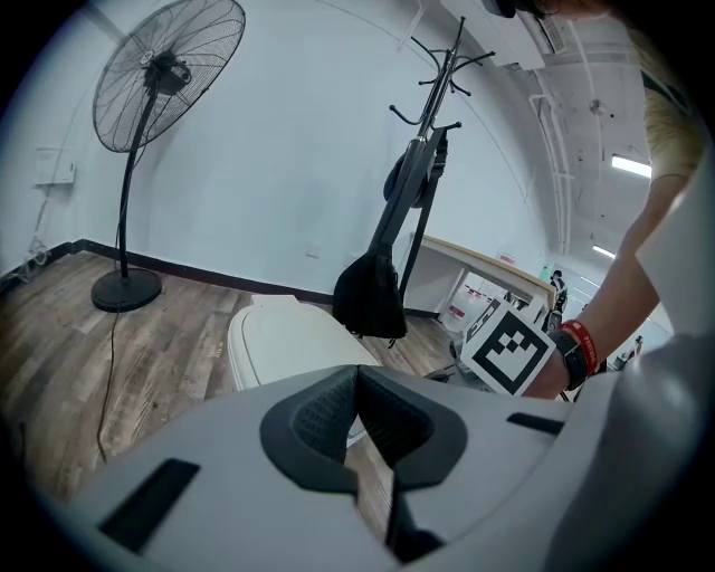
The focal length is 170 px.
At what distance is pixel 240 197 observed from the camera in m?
0.821

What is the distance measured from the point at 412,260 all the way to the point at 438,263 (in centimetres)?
117.4

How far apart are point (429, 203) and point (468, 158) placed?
1428 millimetres

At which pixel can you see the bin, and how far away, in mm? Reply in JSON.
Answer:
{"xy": [284, 342], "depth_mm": 258}

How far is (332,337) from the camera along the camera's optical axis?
320mm

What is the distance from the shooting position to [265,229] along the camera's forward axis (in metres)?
0.952

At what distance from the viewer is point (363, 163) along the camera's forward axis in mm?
991

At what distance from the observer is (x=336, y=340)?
318mm

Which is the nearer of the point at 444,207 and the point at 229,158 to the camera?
the point at 229,158

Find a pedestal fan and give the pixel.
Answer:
(168, 73)

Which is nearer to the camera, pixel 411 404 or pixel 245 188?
pixel 411 404

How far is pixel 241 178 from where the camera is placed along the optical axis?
77.7 centimetres

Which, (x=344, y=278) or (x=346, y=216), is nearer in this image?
(x=344, y=278)

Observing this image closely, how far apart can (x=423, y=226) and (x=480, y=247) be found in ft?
6.008

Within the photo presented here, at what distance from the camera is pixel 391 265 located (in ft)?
1.594

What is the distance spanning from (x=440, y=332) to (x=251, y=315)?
1.893m

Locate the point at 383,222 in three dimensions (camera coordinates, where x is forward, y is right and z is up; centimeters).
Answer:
(53.2, 8.7, 19.8)

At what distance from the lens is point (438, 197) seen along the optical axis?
4.298 ft

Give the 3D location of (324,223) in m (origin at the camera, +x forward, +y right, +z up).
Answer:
(1.075, -0.213, 0.394)
